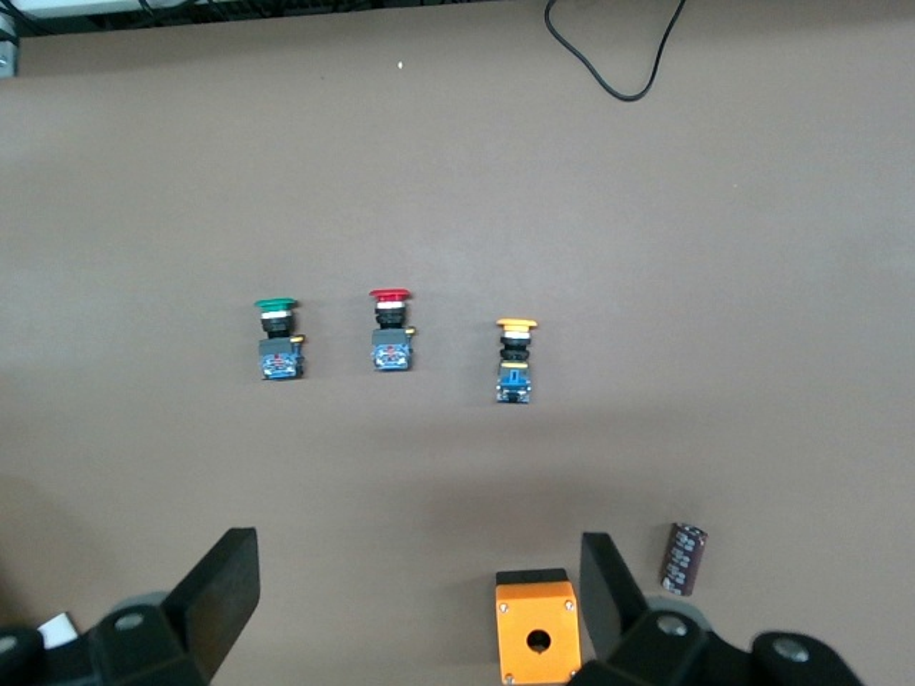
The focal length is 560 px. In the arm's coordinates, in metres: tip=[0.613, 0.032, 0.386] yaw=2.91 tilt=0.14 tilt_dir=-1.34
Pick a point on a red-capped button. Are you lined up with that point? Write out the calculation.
Red-capped button: pixel (389, 333)
Where the gripper would land: (472, 409)
Error right in the image ≈ -0.077 m
Error up in the image ≈ 0.075 m
Image right, in the arm's axes = (cos(yaw), sin(yaw)) = (cos(2.91), sin(2.91)) = (-0.973, 0.230)
Image up, in the arm's axes = (-sin(yaw), cos(yaw)) = (-0.230, -0.973)
Move = error right · image right + error up · image up = -0.077 · (-0.973, 0.230) + 0.075 · (-0.230, -0.973) = (0.058, -0.091) m
Goal = tip + move = (0.613, 0.032) + (0.058, -0.091) = (0.671, -0.059) m
Length of the move = √(0.058² + (-0.091)²) = 0.108 m
Lined up (within 0.02 m)? 0.108 ≥ 0.02, so no
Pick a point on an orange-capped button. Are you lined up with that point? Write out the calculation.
Orange-capped button: pixel (512, 360)
Where the gripper would land: (472, 409)
Error right in the image ≈ 0.039 m
Error up in the image ≈ 0.048 m
Image right, in the arm's axes = (cos(yaw), sin(yaw)) = (cos(2.91), sin(2.91)) = (-0.973, 0.230)
Image up, in the arm's axes = (-sin(yaw), cos(yaw)) = (-0.230, -0.973)
Move = error right · image right + error up · image up = 0.039 · (-0.973, 0.230) + 0.048 · (-0.230, -0.973) = (-0.049, -0.038) m
Goal = tip + move = (0.613, 0.032) + (-0.049, -0.038) = (0.564, -0.006) m
Length of the move = √((-0.049)² + (-0.038)²) = 0.062 m
Lined up (within 0.02 m)? 0.062 ≥ 0.02, so no
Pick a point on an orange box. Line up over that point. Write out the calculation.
Orange box: pixel (538, 643)
Where the gripper would land: (472, 409)
Error right in the image ≈ 0.060 m
Error up in the image ≈ -0.211 m
Image right, in the arm's axes = (cos(yaw), sin(yaw)) = (cos(2.91), sin(2.91)) = (-0.973, 0.230)
Image up, in the arm's axes = (-sin(yaw), cos(yaw)) = (-0.230, -0.973)
Move = error right · image right + error up · image up = 0.060 · (-0.973, 0.230) + (-0.211) · (-0.230, -0.973) = (-0.010, 0.219) m
Goal = tip + move = (0.613, 0.032) + (-0.010, 0.219) = (0.603, 0.251) m
Length of the move = √((-0.010)² + 0.219²) = 0.219 m
Lined up before the move (within 0.02 m)? 0.219 ≥ 0.02, so no
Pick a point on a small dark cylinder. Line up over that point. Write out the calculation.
Small dark cylinder: pixel (684, 556)
Where the gripper would land: (472, 409)
Error right in the image ≈ 0.201 m
Error up in the image ≈ -0.139 m
Image right, in the arm's axes = (cos(yaw), sin(yaw)) = (cos(2.91), sin(2.91)) = (-0.973, 0.230)
Image up, in the arm's axes = (-sin(yaw), cos(yaw)) = (-0.230, -0.973)
Move = error right · image right + error up · image up = 0.201 · (-0.973, 0.230) + (-0.139) · (-0.230, -0.973) = (-0.164, 0.181) m
Goal = tip + move = (0.613, 0.032) + (-0.164, 0.181) = (0.449, 0.213) m
Length of the move = √((-0.164)² + 0.181²) = 0.244 m
Lined up before the move (within 0.02 m)? 0.244 ≥ 0.02, so no
